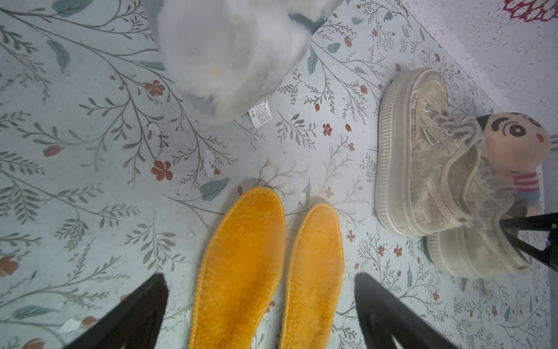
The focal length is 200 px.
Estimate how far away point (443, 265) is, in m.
0.299
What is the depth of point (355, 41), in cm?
29.9
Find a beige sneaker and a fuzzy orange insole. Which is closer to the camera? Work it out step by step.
Beige sneaker: pixel (429, 155), depth ≈ 24.5 cm
Fuzzy orange insole: pixel (241, 268), depth ≈ 17.8 cm
Depths: 17.8 < 24.5
Closer to the camera: fuzzy orange insole
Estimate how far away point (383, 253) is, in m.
0.268
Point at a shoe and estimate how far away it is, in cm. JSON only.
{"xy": [471, 251], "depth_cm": 27.6}
